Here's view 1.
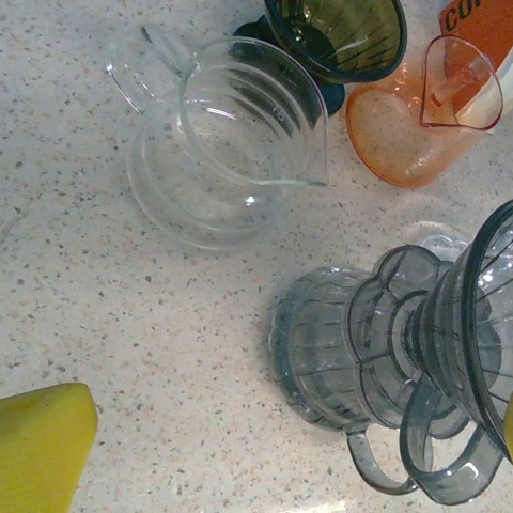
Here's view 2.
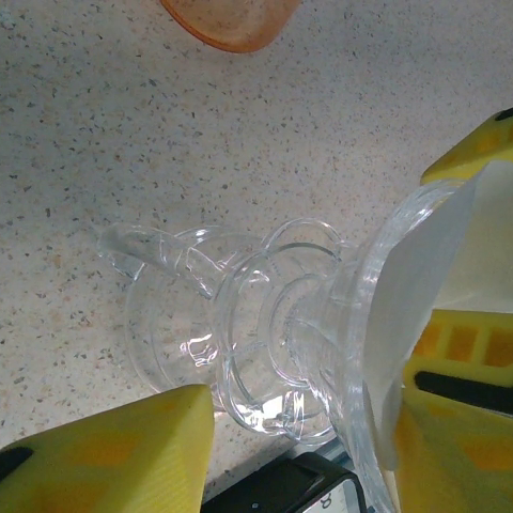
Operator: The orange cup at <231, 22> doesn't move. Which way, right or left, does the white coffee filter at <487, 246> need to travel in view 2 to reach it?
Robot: Left
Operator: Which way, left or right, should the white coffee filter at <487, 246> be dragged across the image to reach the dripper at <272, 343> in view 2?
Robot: Left
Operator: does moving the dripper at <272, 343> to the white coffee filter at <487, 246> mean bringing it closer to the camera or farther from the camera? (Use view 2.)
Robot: Closer
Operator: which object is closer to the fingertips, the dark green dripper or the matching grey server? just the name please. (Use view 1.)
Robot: The matching grey server
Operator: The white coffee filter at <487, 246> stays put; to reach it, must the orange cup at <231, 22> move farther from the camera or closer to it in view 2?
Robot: Closer
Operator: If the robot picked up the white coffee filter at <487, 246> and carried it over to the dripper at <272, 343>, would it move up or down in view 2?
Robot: Down
